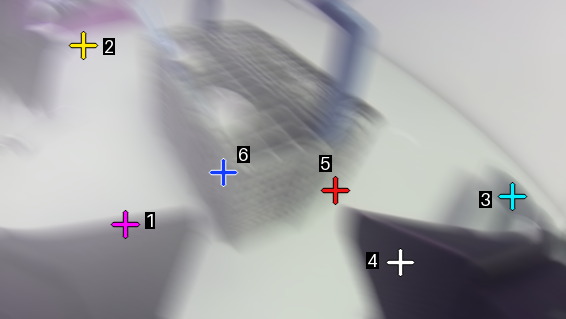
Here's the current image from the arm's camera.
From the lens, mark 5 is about 33 centimetres away.
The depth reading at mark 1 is 7 centimetres.
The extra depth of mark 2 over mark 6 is 25 centimetres.
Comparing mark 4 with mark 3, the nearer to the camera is mark 4.
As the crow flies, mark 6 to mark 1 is 13 centimetres.
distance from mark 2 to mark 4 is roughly 66 centimetres
